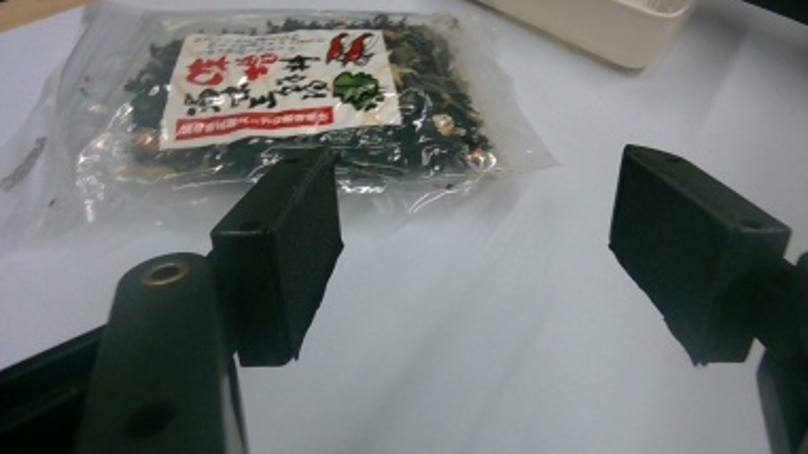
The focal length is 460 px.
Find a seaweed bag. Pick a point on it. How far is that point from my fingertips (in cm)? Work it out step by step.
Where the fingertips would meet: pixel (489, 225), depth ≈ 11.2 cm
Seaweed bag: pixel (189, 96), depth ≈ 24.2 cm
Forward = object depth − fingertip depth = 24.2 − 11.2 = 13.0 cm
Right of the fingertips ≈ -14.6 cm
Down from the fingertips ≈ -6.1 cm
Straight-line distance = √(forward² + right² + down²) = √(13.0² + (-14.6)² + (-6.1)²) = 20.5 cm
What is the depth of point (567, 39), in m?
0.359
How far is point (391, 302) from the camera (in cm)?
20.6
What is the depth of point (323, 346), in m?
0.190
